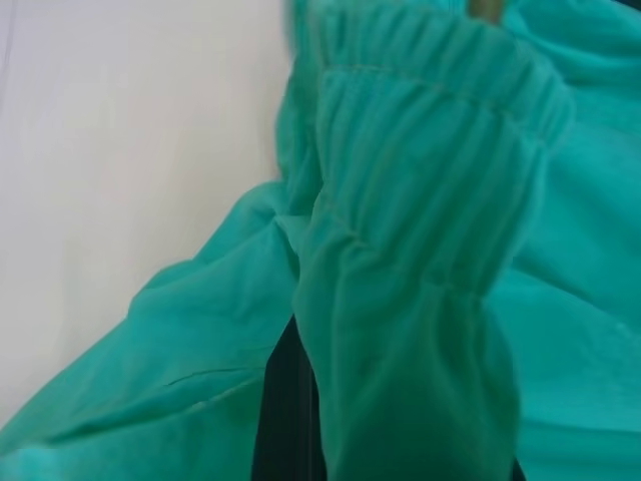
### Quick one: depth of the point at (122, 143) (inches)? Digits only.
9

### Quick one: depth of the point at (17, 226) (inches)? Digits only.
8

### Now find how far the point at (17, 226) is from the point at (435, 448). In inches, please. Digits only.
9

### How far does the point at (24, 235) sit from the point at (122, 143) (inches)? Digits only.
3

